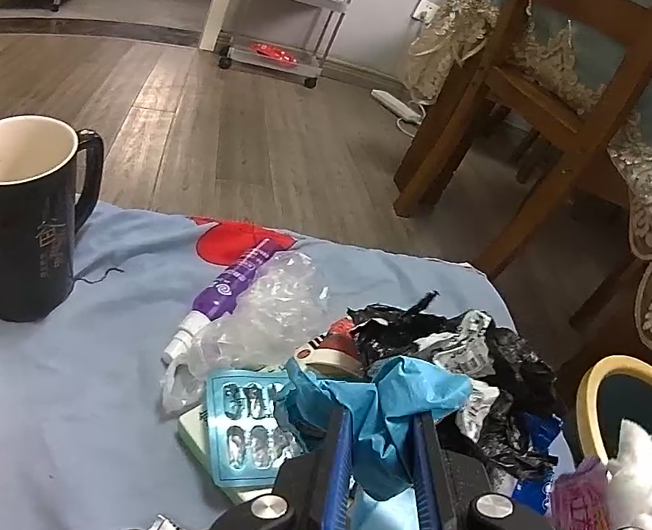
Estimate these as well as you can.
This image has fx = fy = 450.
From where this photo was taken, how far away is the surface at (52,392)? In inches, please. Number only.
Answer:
9.1
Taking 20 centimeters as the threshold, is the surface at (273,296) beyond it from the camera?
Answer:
yes
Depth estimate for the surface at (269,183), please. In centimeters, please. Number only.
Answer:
94.2
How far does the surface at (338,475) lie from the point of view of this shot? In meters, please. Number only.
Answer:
0.084
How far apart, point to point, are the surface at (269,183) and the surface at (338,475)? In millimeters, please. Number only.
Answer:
892
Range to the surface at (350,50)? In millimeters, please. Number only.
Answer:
1636
